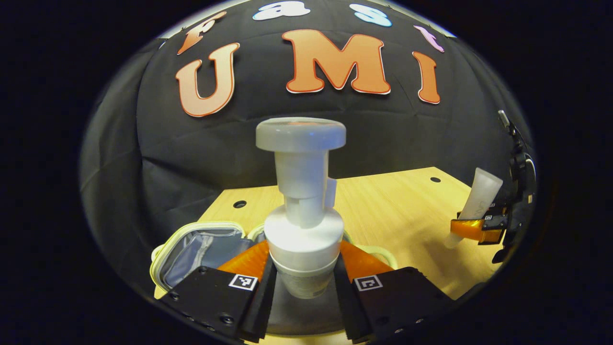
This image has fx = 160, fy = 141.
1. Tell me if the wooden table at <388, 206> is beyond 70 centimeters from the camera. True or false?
False
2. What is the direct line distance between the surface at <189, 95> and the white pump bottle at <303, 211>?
68.1 centimeters
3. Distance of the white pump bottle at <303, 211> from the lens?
7.7 centimeters
